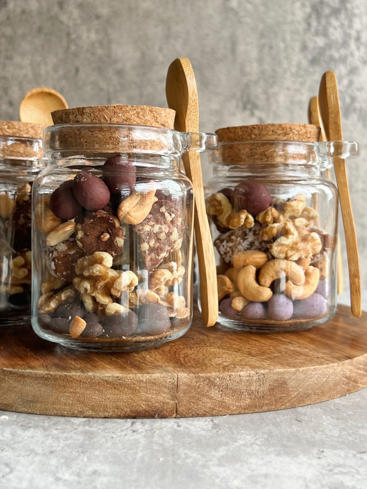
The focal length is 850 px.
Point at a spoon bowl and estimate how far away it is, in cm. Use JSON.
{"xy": [41, 105], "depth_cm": 47.7}
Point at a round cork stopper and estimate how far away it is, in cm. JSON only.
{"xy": [117, 115], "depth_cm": 37.7}
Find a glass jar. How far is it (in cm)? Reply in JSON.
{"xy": [114, 237], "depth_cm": 36.5}
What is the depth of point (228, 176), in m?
0.442
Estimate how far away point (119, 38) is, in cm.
62.4
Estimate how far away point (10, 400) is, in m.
0.359
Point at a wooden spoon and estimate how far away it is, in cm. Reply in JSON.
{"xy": [193, 171], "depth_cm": 41.8}
